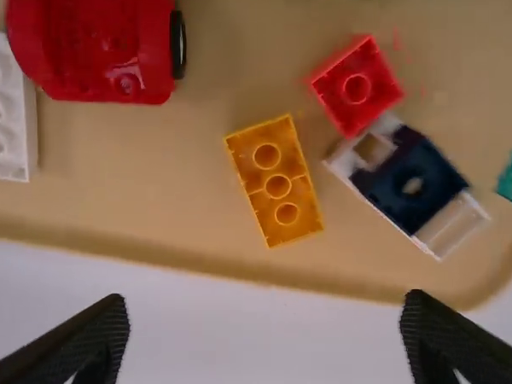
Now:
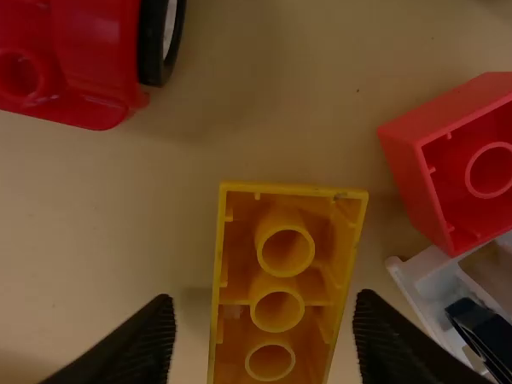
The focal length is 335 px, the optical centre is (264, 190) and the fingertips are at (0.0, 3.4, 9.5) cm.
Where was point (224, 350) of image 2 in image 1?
[261, 215]
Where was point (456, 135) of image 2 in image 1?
[332, 74]
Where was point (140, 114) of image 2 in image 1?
[175, 94]
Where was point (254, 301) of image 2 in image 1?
[264, 186]
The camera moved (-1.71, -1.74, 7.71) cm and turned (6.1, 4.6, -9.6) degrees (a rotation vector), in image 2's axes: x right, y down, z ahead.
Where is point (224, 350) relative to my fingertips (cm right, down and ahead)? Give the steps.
Match in image 1: (261, 215)
Lens distortion: small
Corrected for the turn = (261, 215) rotated by (-6.1, -4.6, 9.6) degrees = (227, 248)
Disparity in y = 248 - 350 = -102 px
Pixels from centre = 248 - 190 = 58 px
Depth = (focal length · move down - pixels from centre · move ahead) / disparity = (335 · (-1.74) - 58 · 7.71) / (-102) = (-582.9 - 447.18) / (-102) = -1030.08 / (-102) = 10.1 cm
Right of the camera = (x - centre x) · depth / focal length = (224 - 264) · 10.1 / 335 = -1.2 cm
Down from the camera = (y - centre y) · depth / focal length = (350 - 190) · 10.1 / 335 = 4.8 cm
From the fingertips = (right, down, depth) - fingertips = (-1.2, 4.8, 10.1) - (0.0, 3.4, 9.5) = (-1.2, 1.4, 0.6) cm
Between the fingers? maybe
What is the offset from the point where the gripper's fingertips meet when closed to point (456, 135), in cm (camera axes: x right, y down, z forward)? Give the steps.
Match in image 1: (332, 74)
Lens distortion: small
Corrected for the turn = (332, 74) rotated by (-6.1, -4.6, 9.6) degrees = (318, 124)
Disparity in x = 318 - 456 = -138 px
Pixels from centre = 318 - 264 = 54 px
Depth = (focal length · move right - pixels from centre · move ahead) / disparity = (335 · (-1.71) - 54 · 7.71) / (-138) = (-572.85 - 416.34) / (-138) = -989.19 / (-138) = 7.2 cm
Right of the camera = (x - centre x) · depth / focal length = (456 - 264) · 7.2 / 335 = 4.1 cm
Down from the camera = (y - centre y) · depth / focal length = (135 - 190) · 7.2 / 335 = -1.2 cm
From the fingertips = (right, down, depth) - fingertips = (4.1, -1.2, 7.2) - (0.0, 3.4, 9.5) = (4.1, -4.6, -2.3) cm
Between the fingers? no
